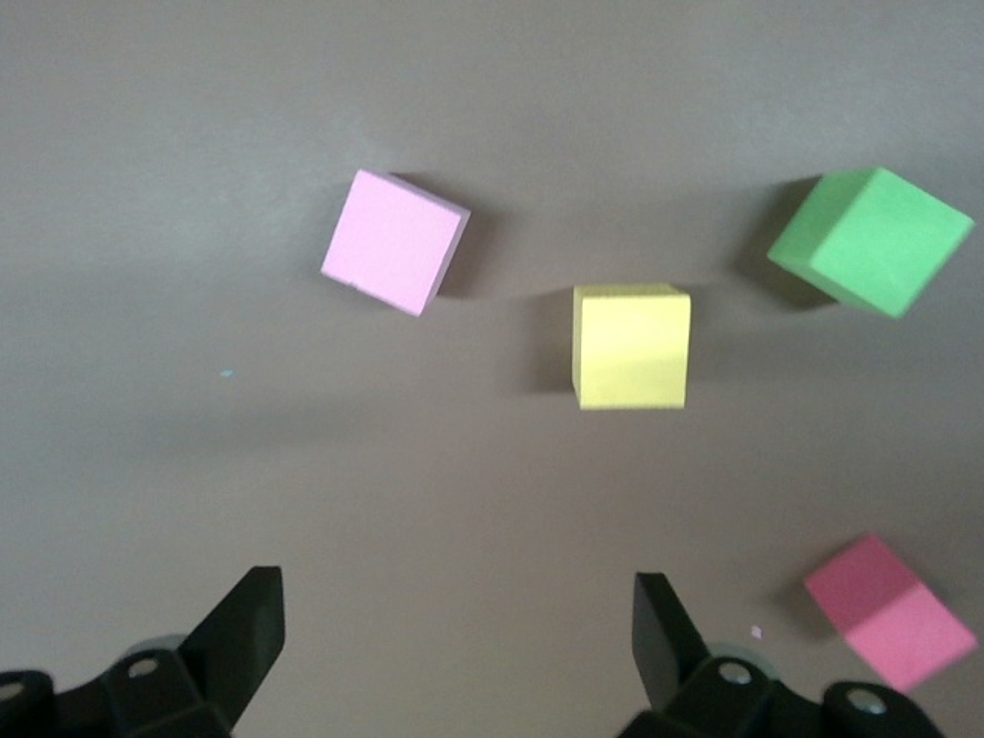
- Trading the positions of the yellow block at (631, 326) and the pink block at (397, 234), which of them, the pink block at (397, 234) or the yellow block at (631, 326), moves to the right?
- The pink block
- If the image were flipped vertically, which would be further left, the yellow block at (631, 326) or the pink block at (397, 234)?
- The pink block
